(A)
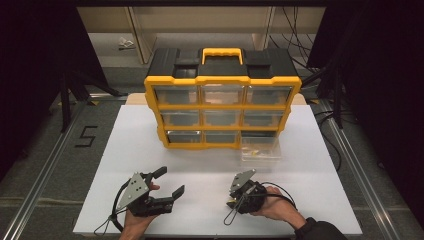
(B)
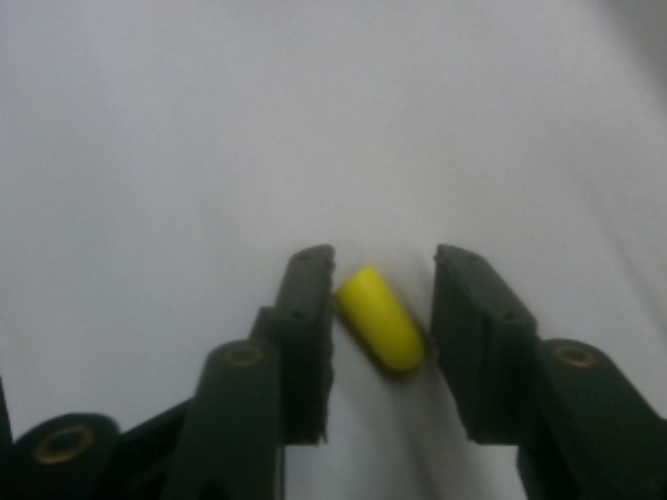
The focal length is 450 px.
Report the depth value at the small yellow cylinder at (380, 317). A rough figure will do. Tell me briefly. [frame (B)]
Approximately 0.11 metres.

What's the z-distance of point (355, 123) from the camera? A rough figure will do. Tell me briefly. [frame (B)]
The depth is 0.13 metres.

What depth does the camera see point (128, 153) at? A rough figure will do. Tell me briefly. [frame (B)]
That's 0.13 metres.

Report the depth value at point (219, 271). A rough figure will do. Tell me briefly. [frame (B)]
About 0.12 metres from the camera.

